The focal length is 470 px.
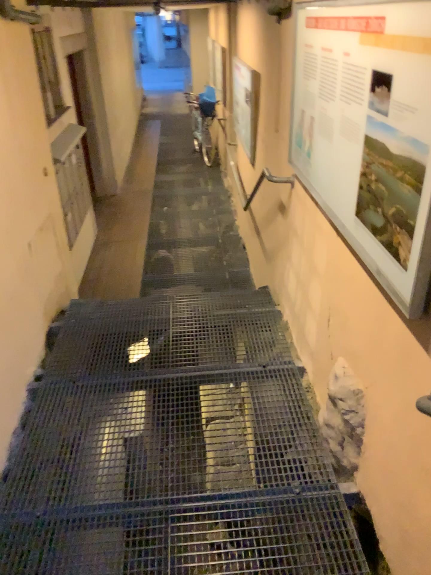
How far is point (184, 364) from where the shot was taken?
3053 mm

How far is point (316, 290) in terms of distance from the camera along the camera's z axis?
2693mm

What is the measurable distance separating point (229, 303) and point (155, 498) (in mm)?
1741

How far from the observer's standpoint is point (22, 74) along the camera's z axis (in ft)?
9.92

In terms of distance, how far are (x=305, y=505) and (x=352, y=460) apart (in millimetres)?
308

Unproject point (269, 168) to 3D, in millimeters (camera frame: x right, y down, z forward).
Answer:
(496, -1020, 4273)

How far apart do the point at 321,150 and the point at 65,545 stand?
7.17ft

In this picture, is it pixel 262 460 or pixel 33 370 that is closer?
pixel 262 460

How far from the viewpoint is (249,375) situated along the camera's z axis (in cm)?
294

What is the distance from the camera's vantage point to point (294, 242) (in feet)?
10.5

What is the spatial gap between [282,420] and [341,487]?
451 millimetres

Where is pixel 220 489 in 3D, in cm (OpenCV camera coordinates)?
(3, 100, 226)

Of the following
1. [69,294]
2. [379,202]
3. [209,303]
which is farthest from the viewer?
[69,294]

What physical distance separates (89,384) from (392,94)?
7.60ft

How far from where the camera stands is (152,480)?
2.31 m

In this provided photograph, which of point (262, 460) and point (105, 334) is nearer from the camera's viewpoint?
point (262, 460)

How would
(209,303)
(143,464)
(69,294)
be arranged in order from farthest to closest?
(69,294), (209,303), (143,464)

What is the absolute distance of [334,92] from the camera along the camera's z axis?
2.10m

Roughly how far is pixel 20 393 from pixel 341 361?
73.1 inches

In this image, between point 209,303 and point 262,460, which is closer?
point 262,460

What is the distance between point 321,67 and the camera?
7.63ft

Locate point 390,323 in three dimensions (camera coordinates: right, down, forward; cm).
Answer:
(64, 15, 173)

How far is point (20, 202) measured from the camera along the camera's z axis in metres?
2.93
